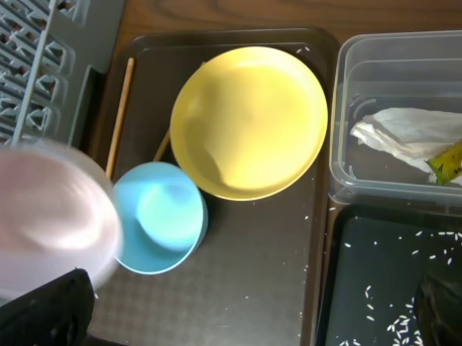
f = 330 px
| the black tray located at (x=224, y=311) offset above or below gripper aim (wrist camera) | 209mm down. |
| tool-frame move to the chopstick located at (x=132, y=61) | 164mm left, 34mm up, 405mm forward. |
| camera depth of the blue bowl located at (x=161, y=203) | 398mm. |
| gripper lateral delta to the green-and-yellow sachet wrapper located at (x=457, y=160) | 189mm right. |
| gripper lateral delta to the blue bowl | 108mm left. |
| hand lateral shift for the black tray located at (x=224, y=311) | 29mm left. |
